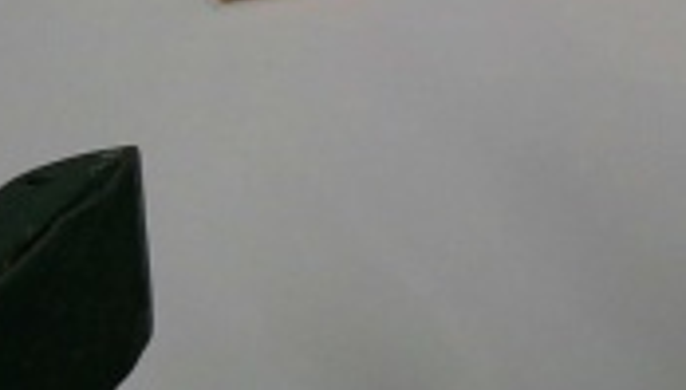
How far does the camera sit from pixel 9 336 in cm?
7.0

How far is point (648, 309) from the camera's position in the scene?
0.161m

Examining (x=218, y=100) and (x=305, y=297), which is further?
(x=218, y=100)

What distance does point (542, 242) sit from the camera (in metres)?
0.174

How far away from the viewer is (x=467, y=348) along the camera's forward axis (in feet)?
0.539

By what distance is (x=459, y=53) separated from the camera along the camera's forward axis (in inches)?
8.29

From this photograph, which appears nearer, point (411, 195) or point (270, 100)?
point (411, 195)

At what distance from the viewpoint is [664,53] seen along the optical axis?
197mm

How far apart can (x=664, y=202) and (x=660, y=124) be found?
0.022 m

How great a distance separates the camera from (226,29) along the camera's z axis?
0.233 m

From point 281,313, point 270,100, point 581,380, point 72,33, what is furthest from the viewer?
point 72,33

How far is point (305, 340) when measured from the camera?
173 millimetres

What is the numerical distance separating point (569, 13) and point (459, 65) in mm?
32

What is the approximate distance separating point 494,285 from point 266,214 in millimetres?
54

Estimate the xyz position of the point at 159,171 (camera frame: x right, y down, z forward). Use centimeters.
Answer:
(-4.2, -0.6, 20.7)

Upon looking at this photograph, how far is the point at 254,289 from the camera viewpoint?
18.3 centimetres

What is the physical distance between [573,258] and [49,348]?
119 millimetres

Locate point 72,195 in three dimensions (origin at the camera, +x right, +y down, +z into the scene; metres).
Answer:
(-0.023, 0.000, 0.079)

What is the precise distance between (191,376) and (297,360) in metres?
0.021

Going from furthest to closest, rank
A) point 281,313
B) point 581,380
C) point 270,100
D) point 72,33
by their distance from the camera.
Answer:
point 72,33
point 270,100
point 281,313
point 581,380

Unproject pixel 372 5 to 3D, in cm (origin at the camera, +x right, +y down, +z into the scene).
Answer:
(0.8, -5.1, 22.7)

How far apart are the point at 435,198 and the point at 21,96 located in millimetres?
115

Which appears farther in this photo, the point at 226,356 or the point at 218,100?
the point at 218,100
